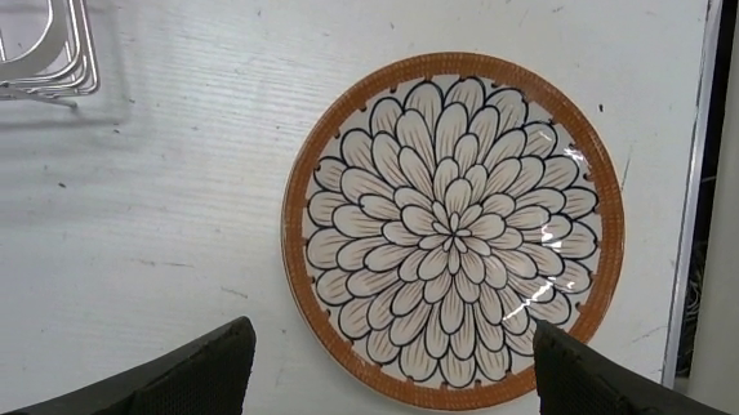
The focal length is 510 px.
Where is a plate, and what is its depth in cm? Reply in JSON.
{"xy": [454, 217], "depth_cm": 31.4}
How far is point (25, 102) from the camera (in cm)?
27.4
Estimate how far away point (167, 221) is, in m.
0.294
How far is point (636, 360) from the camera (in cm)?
37.4
